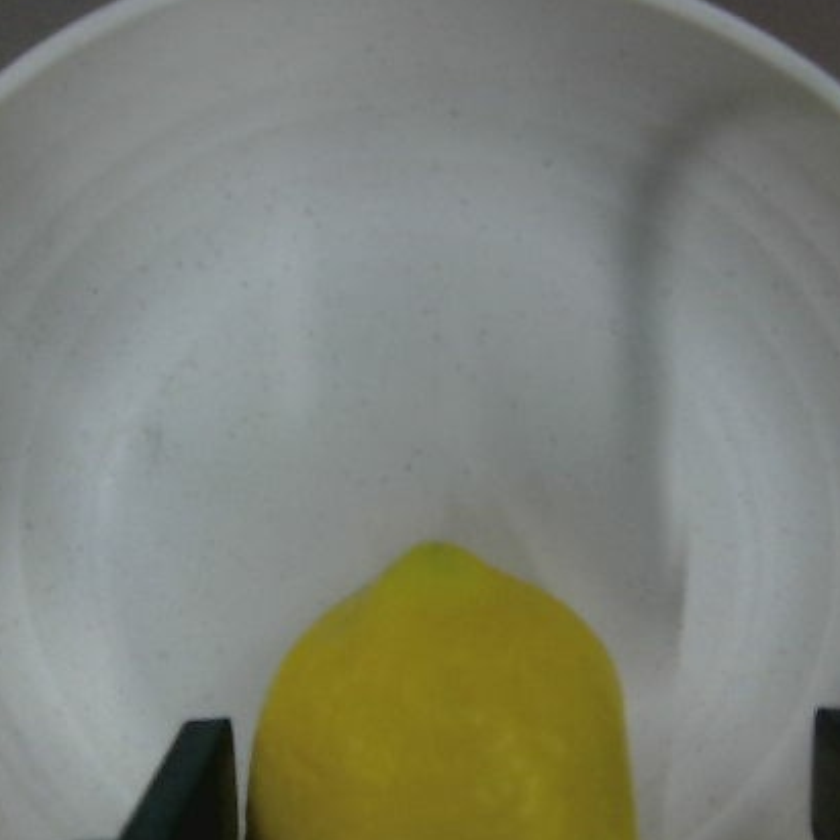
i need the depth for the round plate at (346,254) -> Approx. 16cm
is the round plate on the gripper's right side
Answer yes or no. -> No
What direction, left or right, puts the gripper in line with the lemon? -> Left
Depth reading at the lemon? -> Approx. 12cm
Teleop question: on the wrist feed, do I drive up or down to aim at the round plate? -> Up
